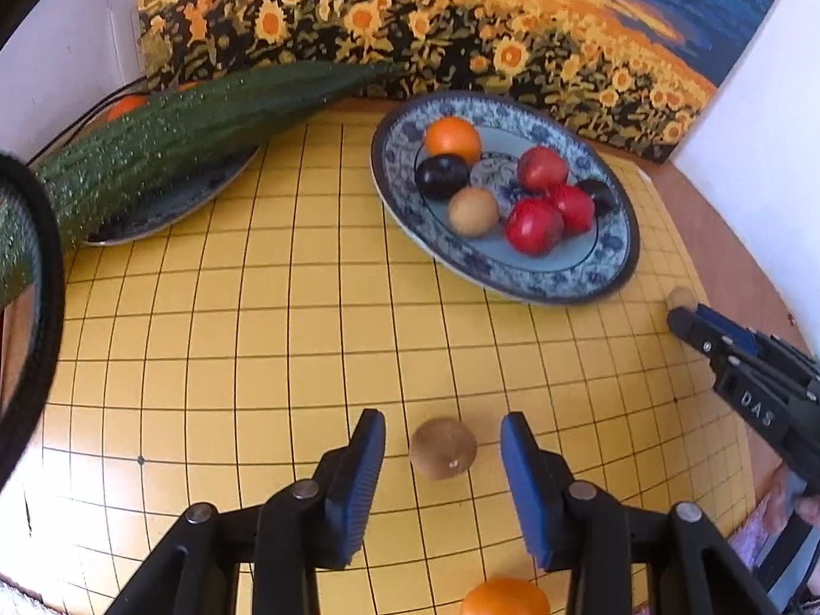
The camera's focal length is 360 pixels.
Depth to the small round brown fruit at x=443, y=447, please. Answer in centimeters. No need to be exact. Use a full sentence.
The small round brown fruit at x=443, y=447 is at a depth of 12 cm.
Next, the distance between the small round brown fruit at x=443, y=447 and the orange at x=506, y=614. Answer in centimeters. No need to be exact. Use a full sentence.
The Euclidean distance from the small round brown fruit at x=443, y=447 to the orange at x=506, y=614 measures 7 cm.
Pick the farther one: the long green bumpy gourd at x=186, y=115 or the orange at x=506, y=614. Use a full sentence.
Of the long green bumpy gourd at x=186, y=115 and the orange at x=506, y=614, the one with the larger depth is the long green bumpy gourd.
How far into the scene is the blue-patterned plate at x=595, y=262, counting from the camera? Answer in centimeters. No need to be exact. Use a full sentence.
In this image, the depth of the blue-patterned plate at x=595, y=262 is roughly 20 cm.
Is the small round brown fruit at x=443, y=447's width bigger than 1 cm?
Yes.
